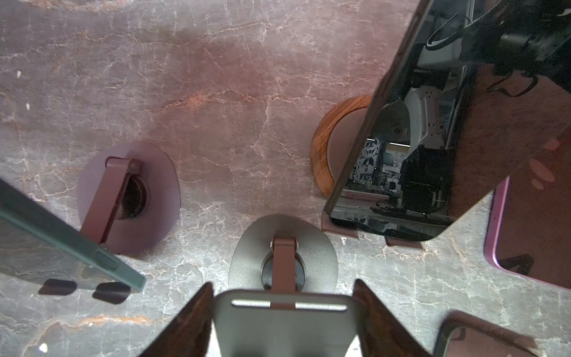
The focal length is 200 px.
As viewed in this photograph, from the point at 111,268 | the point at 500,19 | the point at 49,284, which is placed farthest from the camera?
the point at 49,284

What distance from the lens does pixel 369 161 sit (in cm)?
10.3

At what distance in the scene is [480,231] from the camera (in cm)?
16.1

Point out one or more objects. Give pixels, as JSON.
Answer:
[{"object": "grey stand plate", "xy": [284, 327]}]

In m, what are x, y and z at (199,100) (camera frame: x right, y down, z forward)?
(-0.072, -0.061, 0.171)

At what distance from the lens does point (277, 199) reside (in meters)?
0.164

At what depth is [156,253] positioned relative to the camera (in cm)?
16.0

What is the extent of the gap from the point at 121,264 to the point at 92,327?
10.0cm

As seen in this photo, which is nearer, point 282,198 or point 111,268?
point 111,268

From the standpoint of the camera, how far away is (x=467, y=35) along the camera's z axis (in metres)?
0.064

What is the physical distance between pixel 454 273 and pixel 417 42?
0.171 m

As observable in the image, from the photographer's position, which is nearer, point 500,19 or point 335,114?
point 500,19

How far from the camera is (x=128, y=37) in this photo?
0.579 feet

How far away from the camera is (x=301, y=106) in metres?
0.170

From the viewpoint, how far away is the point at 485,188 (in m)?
0.100

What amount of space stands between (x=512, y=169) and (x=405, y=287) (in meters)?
0.108

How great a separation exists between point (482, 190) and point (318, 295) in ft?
0.319

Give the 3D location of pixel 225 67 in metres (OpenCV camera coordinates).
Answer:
(-0.050, -0.088, 0.174)
